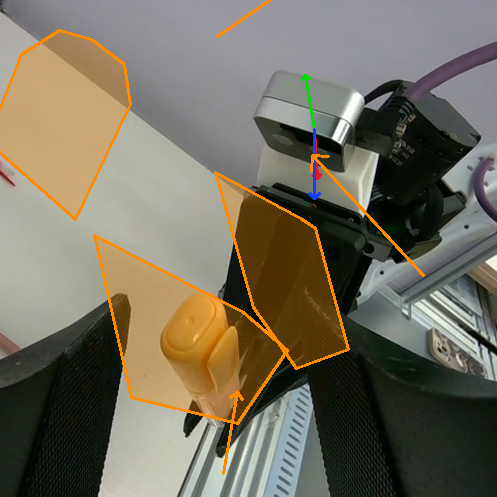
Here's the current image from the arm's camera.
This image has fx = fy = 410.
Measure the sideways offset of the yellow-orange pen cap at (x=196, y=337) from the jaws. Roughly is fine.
left: 4 millimeters

